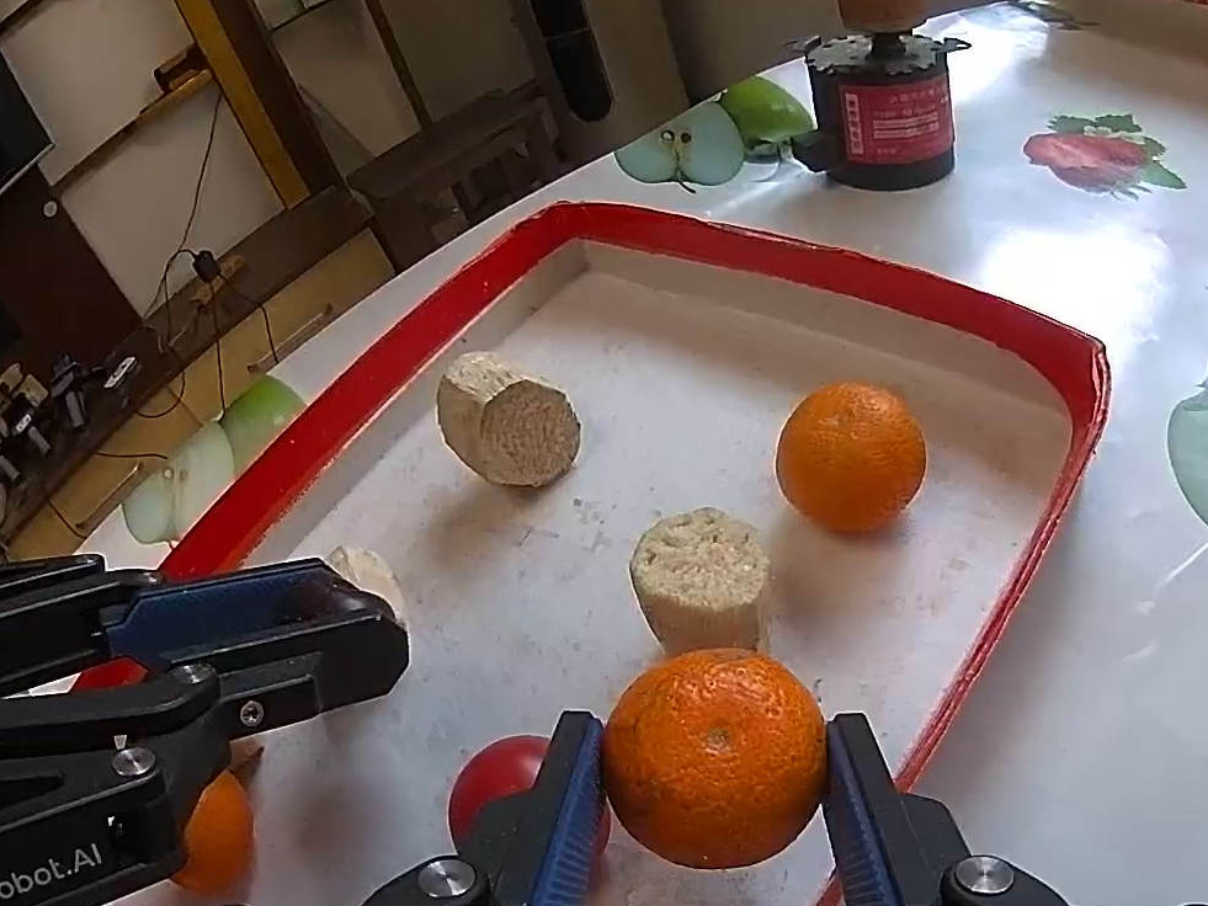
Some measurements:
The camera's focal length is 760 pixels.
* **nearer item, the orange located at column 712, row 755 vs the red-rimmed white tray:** orange
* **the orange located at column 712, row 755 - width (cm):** 3.4
